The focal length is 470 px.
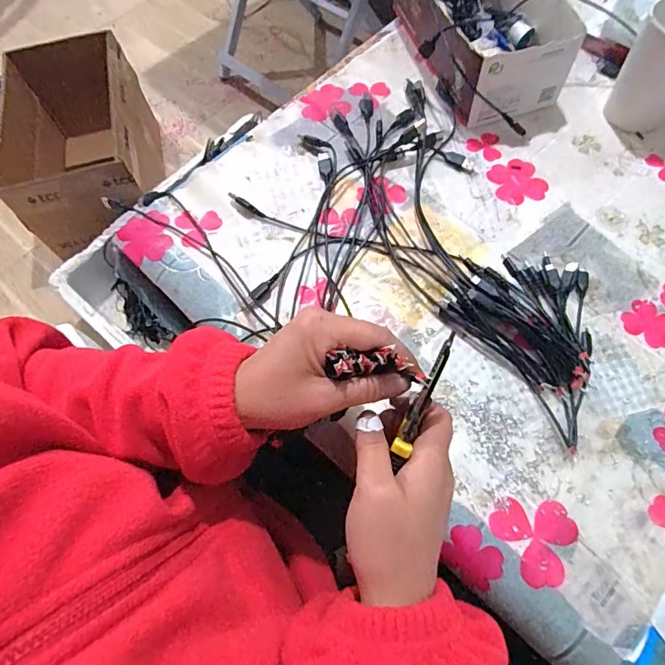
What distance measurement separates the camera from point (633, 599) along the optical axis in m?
0.35

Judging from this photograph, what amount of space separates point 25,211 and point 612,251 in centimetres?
102.3

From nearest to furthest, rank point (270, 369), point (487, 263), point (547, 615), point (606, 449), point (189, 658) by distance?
point (189, 658) → point (270, 369) → point (547, 615) → point (606, 449) → point (487, 263)

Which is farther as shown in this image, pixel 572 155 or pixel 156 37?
pixel 156 37

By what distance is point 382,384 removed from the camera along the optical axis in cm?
30.4

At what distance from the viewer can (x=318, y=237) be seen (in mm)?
486

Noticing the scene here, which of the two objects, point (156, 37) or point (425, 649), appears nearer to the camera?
point (425, 649)

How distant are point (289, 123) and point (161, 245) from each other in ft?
0.71

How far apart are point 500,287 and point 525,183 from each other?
148 millimetres

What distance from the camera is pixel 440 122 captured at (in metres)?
0.54

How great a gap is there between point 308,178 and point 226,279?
15.0cm

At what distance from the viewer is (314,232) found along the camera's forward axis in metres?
0.49

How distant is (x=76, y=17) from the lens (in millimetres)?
1432

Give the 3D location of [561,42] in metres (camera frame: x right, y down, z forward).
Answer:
(0.238, -0.302, 0.461)

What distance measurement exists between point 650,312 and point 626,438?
128mm

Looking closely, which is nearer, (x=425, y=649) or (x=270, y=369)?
(x=425, y=649)

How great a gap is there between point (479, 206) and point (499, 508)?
301 mm

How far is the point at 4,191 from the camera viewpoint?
2.921ft

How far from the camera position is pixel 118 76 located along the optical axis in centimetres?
102.7

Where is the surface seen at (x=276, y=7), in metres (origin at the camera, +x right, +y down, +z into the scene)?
(-0.181, -1.064, 1.460)

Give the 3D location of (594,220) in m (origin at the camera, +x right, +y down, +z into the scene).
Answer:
(0.278, -0.120, 0.484)

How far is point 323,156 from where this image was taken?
524 millimetres

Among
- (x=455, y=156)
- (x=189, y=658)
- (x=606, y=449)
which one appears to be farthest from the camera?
(x=455, y=156)
